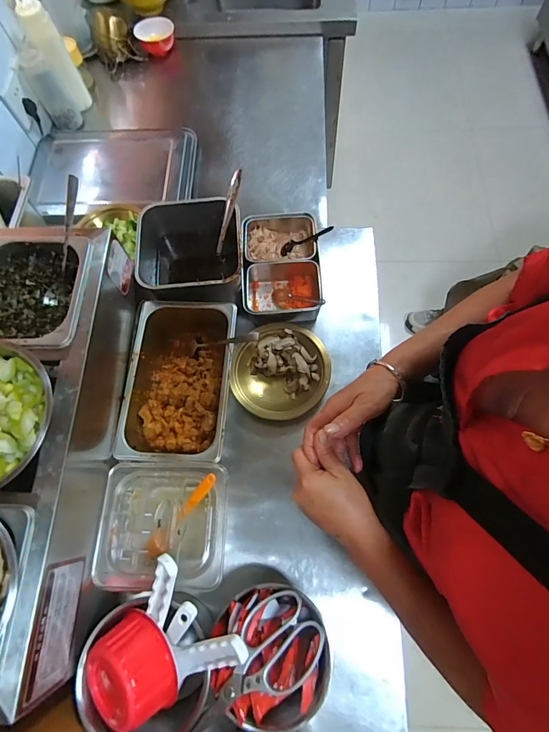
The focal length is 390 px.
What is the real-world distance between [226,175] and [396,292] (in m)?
0.978

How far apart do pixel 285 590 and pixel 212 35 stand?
1372 millimetres

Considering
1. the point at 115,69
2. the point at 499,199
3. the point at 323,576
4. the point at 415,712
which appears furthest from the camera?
the point at 499,199

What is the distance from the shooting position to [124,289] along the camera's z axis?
2.025 ft

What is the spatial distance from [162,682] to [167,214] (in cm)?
69.7

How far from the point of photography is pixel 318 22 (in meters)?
1.049

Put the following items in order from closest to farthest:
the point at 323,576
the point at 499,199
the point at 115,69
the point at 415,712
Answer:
1. the point at 323,576
2. the point at 115,69
3. the point at 415,712
4. the point at 499,199

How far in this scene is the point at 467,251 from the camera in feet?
5.501

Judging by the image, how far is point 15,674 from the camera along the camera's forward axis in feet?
1.260

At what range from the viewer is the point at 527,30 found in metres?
1.998

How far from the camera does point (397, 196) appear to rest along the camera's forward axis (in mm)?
1792

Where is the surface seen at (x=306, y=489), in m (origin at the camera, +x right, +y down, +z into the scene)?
(0.035, 0.132, 0.421)

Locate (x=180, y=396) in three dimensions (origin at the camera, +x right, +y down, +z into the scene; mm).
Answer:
(-151, 49, 636)

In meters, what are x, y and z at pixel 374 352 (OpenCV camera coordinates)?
(0.184, -0.025, 0.707)

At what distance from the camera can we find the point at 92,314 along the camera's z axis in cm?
52.6

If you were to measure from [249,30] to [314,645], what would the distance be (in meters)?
1.426

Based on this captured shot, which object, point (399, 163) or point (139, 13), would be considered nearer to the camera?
point (139, 13)

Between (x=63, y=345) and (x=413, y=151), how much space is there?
6.368 feet

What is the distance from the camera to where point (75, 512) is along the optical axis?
536mm

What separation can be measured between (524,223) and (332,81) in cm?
106.0

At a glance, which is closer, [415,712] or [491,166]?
[415,712]

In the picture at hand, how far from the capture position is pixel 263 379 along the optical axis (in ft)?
2.317

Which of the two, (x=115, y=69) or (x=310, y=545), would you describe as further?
(x=115, y=69)
